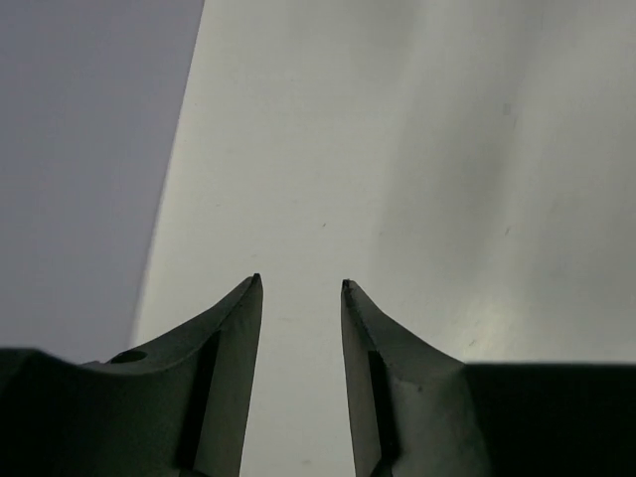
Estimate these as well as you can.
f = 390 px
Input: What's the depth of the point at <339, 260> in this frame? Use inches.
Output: 17.7
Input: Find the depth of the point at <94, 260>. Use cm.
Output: 59.7
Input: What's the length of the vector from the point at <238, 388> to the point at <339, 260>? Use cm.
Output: 34.6
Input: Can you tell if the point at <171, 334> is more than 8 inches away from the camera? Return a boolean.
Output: false
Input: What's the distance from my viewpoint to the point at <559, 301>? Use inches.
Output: 12.7
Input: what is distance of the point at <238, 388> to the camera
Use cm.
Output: 10.7
